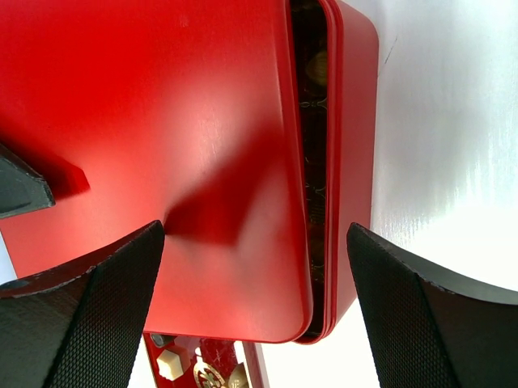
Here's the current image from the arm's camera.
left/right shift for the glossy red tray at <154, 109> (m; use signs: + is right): -0.041
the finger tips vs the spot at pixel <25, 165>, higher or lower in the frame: lower
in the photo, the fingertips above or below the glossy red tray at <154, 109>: below
